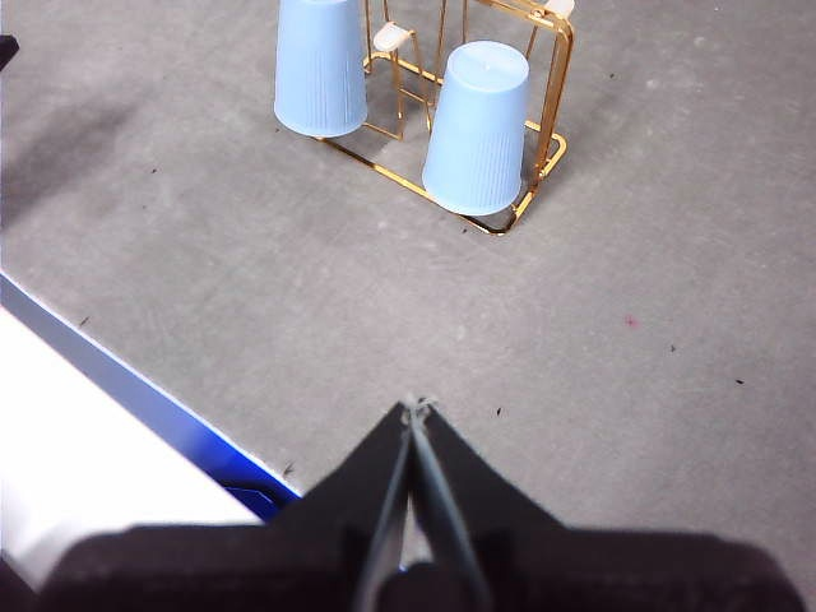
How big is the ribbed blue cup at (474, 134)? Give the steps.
Actual size ≈ 12.4 cm
Endpoints: (469, 214), (482, 41)
Size in the image = √((482 − 469)² + (214 − 41)²) = 173 px
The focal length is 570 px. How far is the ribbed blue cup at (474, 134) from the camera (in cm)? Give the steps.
Depth = focal length × actual size / size in the image = 570 × 12.4 / 173 = 40.9 cm
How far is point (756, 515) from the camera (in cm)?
40.1
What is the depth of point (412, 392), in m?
0.446
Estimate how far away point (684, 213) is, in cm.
50.7
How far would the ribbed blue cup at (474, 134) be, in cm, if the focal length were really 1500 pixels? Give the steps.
Depth = focal length × actual size / size in the image = 1500 × 12.4 / 173 = 107.5 cm
